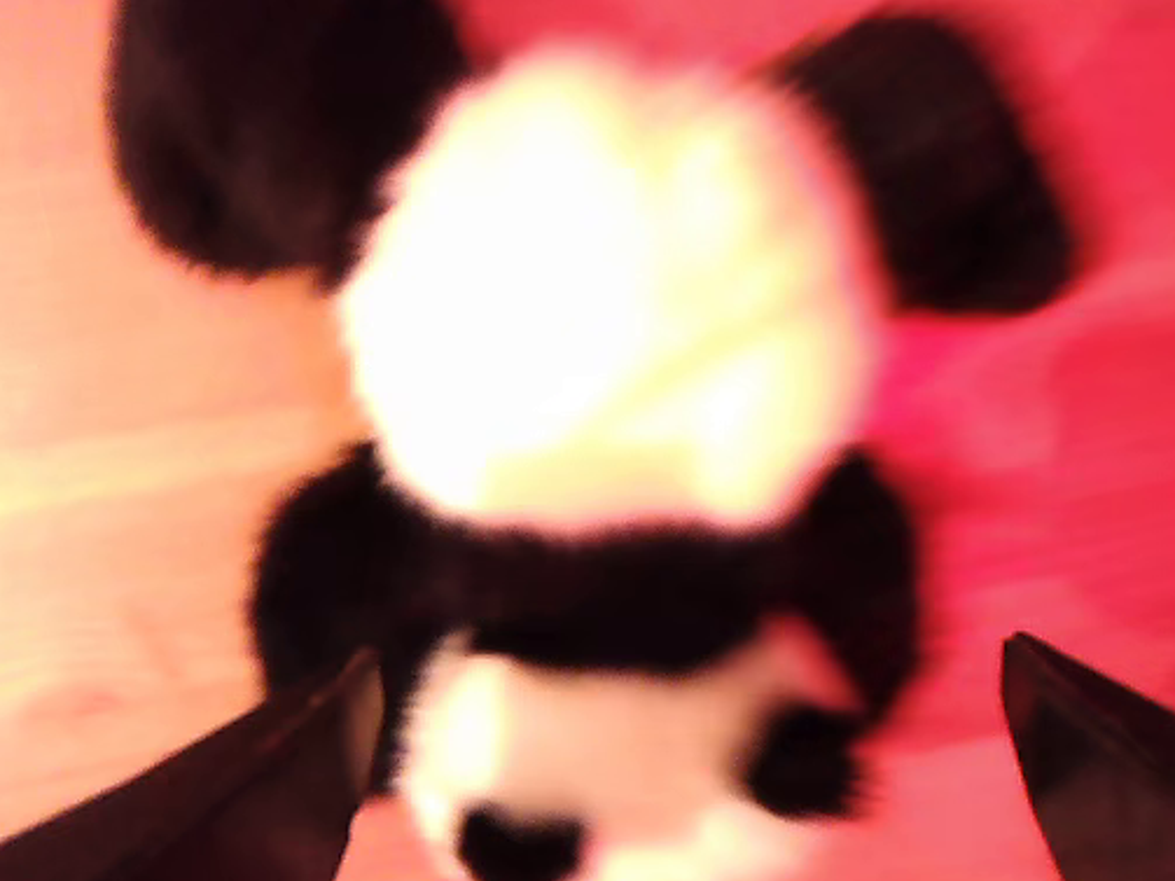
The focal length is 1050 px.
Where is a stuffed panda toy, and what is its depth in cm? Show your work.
Position in the image: (617, 540)
Edges: (449, 873), (612, 48)
Apparent size = sqrt((612 - 449)**2 + (873 - 48)**2) = 841 px
True size ~ 12.7 cm
Distance = focal length * true size / apparent size = 1050 * 12.7 / 841 = 15.9 cm
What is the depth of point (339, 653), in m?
0.180
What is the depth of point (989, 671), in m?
0.230
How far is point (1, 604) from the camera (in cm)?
20.0
